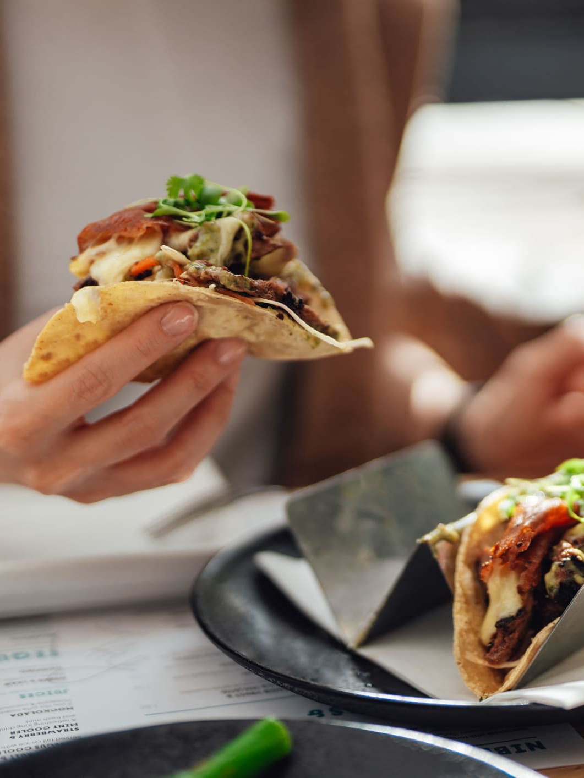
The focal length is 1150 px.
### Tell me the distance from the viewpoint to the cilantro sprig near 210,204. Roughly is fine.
About 47 centimetres.

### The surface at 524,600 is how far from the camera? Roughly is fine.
Maybe 42 centimetres.

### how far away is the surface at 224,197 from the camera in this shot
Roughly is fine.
Looks like 48 centimetres.

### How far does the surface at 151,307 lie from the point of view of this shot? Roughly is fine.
Looks like 44 centimetres.

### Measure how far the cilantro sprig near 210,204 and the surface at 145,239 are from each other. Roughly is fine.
About 3 centimetres apart.

